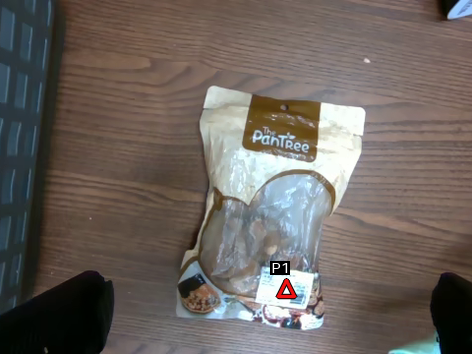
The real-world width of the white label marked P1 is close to 4.9 cm.
